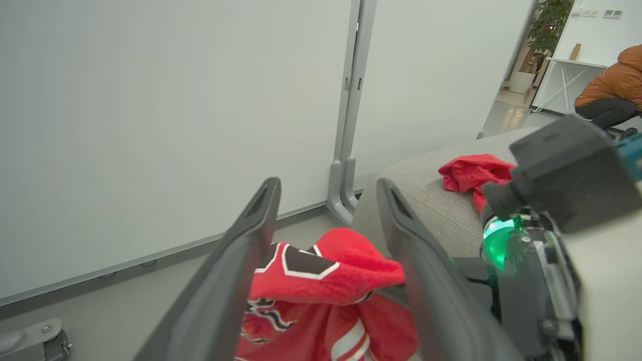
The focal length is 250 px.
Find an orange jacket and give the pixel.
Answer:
[614, 80]

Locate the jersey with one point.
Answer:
[321, 276]

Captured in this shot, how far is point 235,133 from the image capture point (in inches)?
22.81

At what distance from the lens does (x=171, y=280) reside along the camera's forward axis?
0.622 m

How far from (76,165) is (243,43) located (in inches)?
15.45

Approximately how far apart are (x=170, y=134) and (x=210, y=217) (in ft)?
0.794

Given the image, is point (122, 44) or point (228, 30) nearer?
point (122, 44)

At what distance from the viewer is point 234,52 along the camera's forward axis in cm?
50.0

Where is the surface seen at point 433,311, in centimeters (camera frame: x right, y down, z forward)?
(2.7, 3.4, 5.9)

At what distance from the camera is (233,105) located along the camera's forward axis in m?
0.547

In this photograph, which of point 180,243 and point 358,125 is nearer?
point 180,243

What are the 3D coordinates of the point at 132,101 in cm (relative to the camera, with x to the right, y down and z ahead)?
(-34.9, -13.1, 44.0)

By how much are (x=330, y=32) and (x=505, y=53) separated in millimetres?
977

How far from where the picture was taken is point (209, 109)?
0.523 meters

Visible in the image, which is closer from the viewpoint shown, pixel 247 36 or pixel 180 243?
pixel 247 36

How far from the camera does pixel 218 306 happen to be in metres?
0.060

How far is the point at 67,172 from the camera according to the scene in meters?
0.428

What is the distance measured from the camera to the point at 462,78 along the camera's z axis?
996 mm

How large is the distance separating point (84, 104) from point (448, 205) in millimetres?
670
